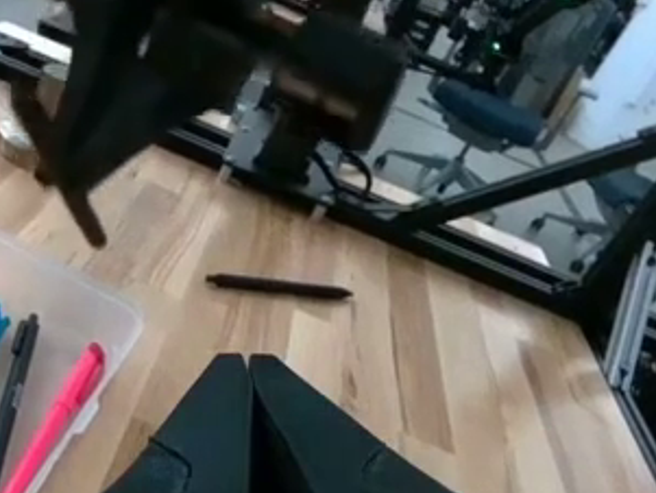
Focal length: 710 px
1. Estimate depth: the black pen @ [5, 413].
34.9 centimetres
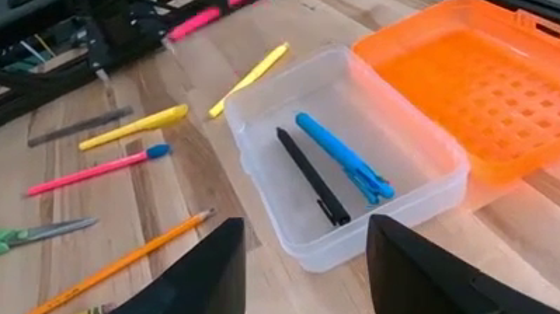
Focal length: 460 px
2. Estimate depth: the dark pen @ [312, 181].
36.0 centimetres
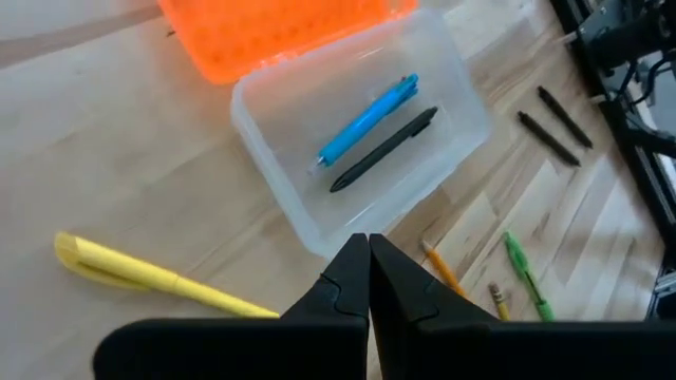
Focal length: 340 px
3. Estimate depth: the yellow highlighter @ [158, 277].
19.5 centimetres
